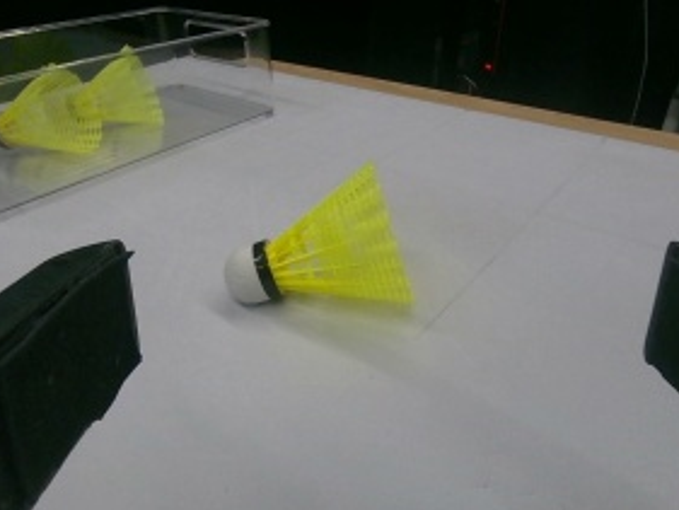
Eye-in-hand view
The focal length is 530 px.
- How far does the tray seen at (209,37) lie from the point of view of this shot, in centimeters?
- 36.7 cm
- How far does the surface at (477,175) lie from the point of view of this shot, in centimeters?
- 35.1 cm
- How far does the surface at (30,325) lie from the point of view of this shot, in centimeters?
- 6.3 cm
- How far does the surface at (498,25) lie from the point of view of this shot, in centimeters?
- 133.8 cm
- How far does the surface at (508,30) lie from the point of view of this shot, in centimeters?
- 133.1 cm
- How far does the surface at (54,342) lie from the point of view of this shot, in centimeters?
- 6.6 cm
